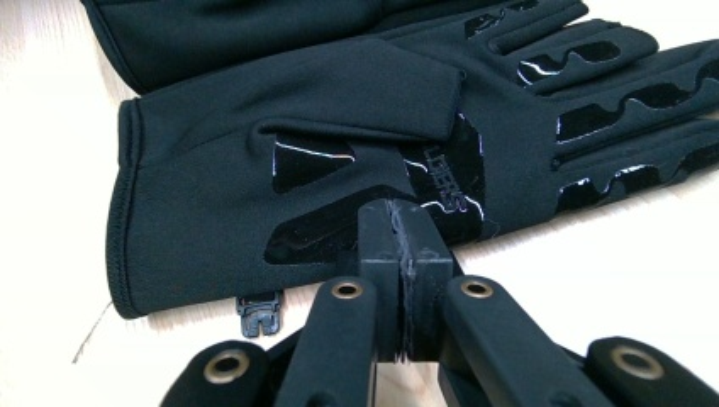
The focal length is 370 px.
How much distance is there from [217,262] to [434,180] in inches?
2.92

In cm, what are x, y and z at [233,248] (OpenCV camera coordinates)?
(-3.8, 1.4, 11.2)

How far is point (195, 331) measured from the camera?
11.5 cm

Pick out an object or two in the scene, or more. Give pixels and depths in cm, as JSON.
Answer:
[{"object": "small black clip", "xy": [256, 309], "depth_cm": 10.7}]

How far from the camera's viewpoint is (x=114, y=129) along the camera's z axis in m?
0.160

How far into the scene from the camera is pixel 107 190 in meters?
0.145

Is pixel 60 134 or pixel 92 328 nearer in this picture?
pixel 92 328

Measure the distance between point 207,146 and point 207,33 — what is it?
5.6 centimetres

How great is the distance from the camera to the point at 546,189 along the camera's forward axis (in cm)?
12.3

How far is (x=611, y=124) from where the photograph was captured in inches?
5.16

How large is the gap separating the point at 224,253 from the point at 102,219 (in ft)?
0.210

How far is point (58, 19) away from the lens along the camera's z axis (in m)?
0.198

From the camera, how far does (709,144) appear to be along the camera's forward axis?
0.123 m

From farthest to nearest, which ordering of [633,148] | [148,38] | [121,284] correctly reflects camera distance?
[148,38]
[633,148]
[121,284]

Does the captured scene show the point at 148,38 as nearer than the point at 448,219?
No

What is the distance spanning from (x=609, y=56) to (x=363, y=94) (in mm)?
101

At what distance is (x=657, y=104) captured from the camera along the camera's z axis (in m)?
0.134

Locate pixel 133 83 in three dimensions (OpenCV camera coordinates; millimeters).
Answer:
(-100, -53, 163)
